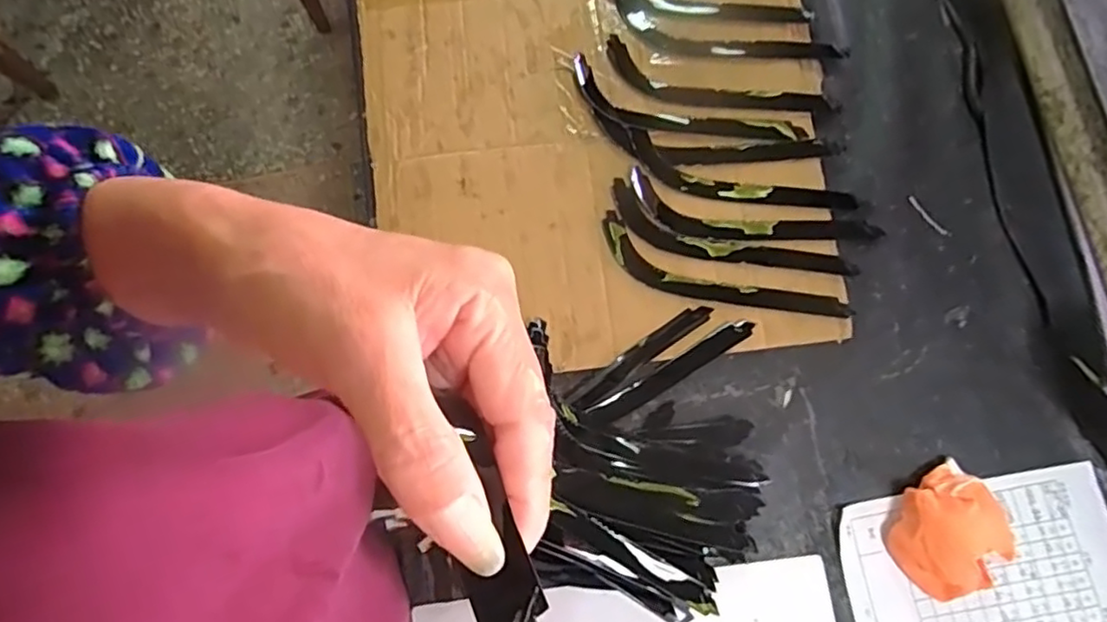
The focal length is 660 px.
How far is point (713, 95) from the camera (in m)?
0.588
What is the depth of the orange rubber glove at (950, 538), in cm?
48.2
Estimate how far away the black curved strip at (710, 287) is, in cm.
54.7
